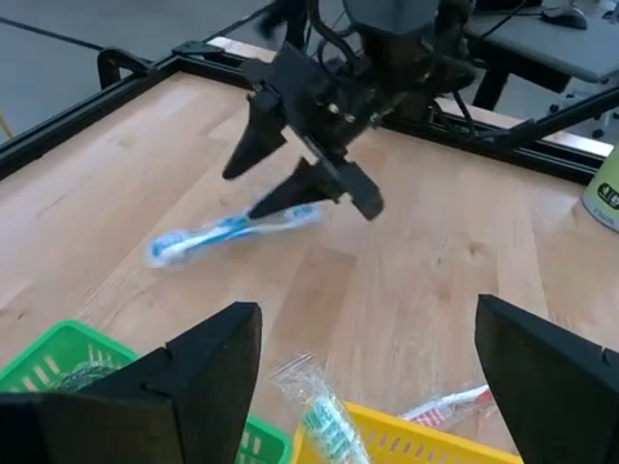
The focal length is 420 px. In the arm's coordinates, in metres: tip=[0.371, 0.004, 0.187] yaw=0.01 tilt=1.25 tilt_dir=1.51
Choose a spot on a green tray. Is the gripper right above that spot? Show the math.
Green tray: pixel (71, 343)
Where the gripper would land: below the image
Error right in the image: about -0.132 m
Error up in the image: about 0.071 m
Image right, in the arm's axes = (cos(yaw), sin(yaw)) = (cos(0.01), sin(0.01)) = (1.000, 0.010)
Image up, in the arm's axes = (-sin(yaw), cos(yaw)) = (-0.010, 1.000)
Move = error right * image right + error up * image up = -0.132 * (1.000, 0.010) + 0.071 * (-0.010, 1.000) = (-0.133, 0.070) m
Target = tip + move = (0.371, 0.004) + (-0.133, 0.070) = (0.238, 0.074) m
Distance to move = sqrt((-0.133)^2 + 0.070^2) = 0.150 m
Lined up (within 0.02 m)? 0.150 >= 0.02, so no
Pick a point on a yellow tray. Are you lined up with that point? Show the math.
Yellow tray: pixel (400, 442)
Where the gripper would land: below the image
Error right in the image: about 0.057 m
Error up in the image: about 0.035 m
Image right, in the arm's axes = (cos(yaw), sin(yaw)) = (cos(0.01), sin(0.01)) = (1.000, 0.010)
Image up, in the arm's axes = (-sin(yaw), cos(yaw)) = (-0.010, 1.000)
Move = error right * image right + error up * image up = 0.057 * (1.000, 0.010) + 0.035 * (-0.010, 1.000) = (0.057, 0.036) m
Target = tip + move = (0.371, 0.004) + (0.057, 0.036) = (0.428, 0.040) m
Distance to move = sqrt(0.057^2 + 0.036^2) = 0.067 m
Lined up (within 0.02 m)? 0.067 >= 0.02, so no
